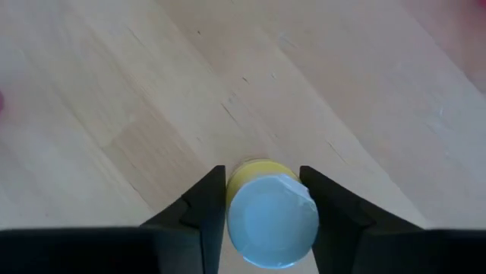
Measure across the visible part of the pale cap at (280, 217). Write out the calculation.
True size ≈ 2.6 cm
Edge pixels: (232, 242), (314, 201)
Apparent size = √((314 − 232)² + (242 − 201)²) = 92 px
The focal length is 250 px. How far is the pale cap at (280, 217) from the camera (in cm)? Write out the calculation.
Depth = focal length × true size / apparent size = 250 × 2.6 / 92 = 7.1 cm
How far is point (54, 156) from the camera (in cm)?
16.7
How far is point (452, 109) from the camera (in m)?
0.18
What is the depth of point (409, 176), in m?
0.17
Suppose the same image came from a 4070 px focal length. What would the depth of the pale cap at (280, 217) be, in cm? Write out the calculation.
Depth = focal length × true size / apparent size = 4070 × 2.6 / 92 = 115.0 cm
